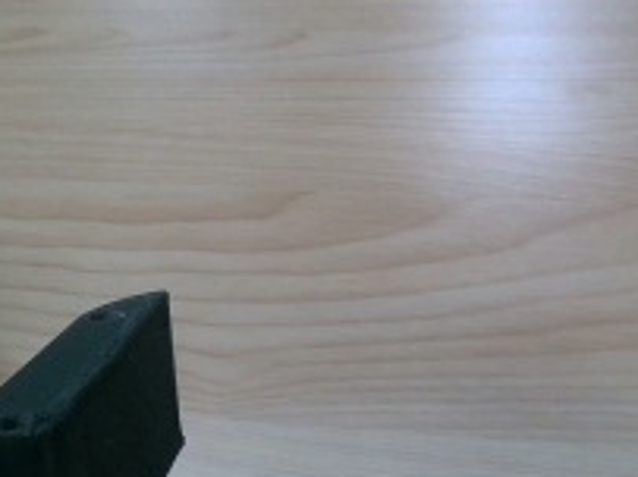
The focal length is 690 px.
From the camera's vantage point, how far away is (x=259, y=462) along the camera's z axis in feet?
0.557

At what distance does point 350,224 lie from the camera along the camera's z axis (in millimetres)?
221

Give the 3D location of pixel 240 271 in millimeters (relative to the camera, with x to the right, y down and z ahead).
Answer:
(-24, 10, 213)

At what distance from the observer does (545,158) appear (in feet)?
0.763

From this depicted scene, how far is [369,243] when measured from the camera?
0.705ft

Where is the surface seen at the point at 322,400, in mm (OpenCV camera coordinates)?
(1, 43, 180)

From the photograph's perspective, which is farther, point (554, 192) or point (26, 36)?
point (26, 36)

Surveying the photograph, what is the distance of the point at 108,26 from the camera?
316 mm

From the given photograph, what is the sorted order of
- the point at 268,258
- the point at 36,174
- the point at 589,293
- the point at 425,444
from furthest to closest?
the point at 36,174 > the point at 268,258 > the point at 589,293 > the point at 425,444

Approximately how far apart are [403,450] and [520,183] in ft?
0.337

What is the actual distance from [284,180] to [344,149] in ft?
0.083

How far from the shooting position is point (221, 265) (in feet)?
0.707

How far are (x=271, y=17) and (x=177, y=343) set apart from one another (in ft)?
0.557

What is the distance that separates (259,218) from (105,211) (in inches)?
2.07

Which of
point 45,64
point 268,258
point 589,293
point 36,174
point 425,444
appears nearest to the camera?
point 425,444

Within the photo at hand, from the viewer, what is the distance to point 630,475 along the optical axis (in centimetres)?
15.6

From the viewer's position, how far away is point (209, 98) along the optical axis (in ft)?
0.897

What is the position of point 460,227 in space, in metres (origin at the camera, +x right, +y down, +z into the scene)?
(0.045, -0.003, 0.215)

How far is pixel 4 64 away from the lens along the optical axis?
0.997ft

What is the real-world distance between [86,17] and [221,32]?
67 mm

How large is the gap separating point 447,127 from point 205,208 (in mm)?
91

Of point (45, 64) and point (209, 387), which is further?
point (45, 64)

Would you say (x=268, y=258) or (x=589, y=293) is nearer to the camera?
(x=589, y=293)
